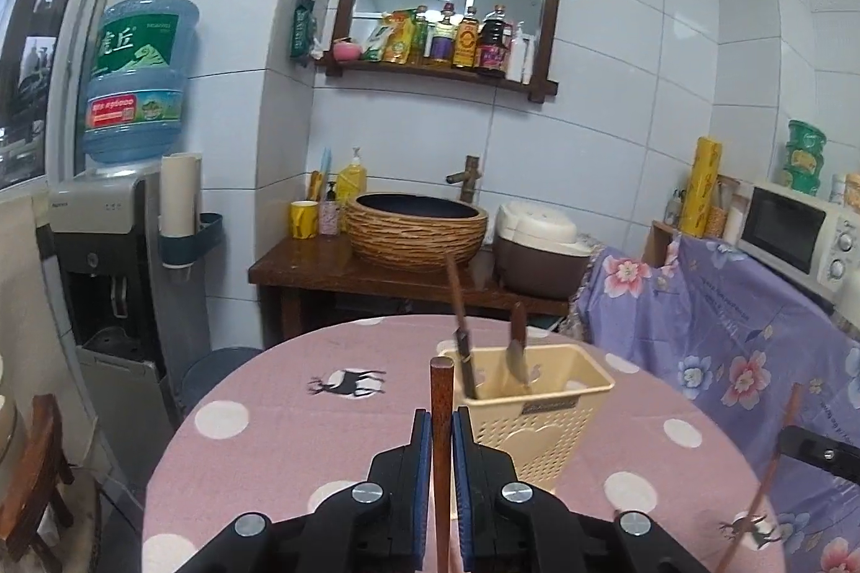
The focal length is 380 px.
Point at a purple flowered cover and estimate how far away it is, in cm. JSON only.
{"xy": [711, 322], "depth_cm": 92.2}
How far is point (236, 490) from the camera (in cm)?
31.4
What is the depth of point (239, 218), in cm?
82.8
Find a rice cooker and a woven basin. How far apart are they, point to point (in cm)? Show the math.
Rice cooker: pixel (542, 257), depth ≈ 82.0 cm
Woven basin: pixel (394, 229), depth ≈ 84.3 cm
Gap across the image ≈ 33.7 cm
Depth gap = 84.3 - 82.0 = 2.3 cm
Distance = √(gap across the image² + depth gap²) = √(33.7² + 2.3²) = 33.8 cm
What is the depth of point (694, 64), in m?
0.982
